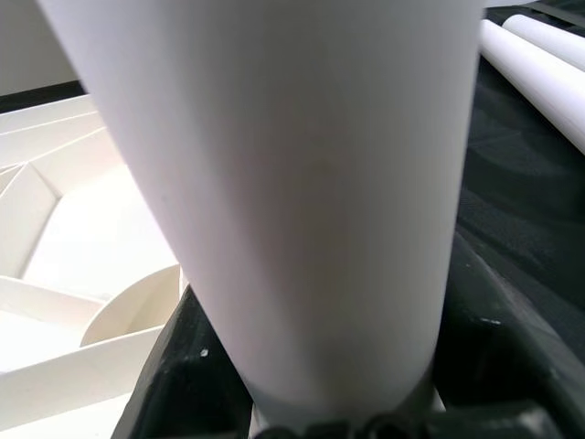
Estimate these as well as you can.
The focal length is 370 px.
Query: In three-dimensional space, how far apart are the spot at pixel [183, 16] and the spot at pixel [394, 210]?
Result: 3 cm
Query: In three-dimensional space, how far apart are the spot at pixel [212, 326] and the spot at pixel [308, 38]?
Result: 5 cm
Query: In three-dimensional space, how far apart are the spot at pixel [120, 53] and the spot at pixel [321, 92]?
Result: 2 cm
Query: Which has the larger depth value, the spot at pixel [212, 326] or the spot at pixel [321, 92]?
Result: the spot at pixel [212, 326]
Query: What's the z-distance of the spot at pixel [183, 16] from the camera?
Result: 4 cm
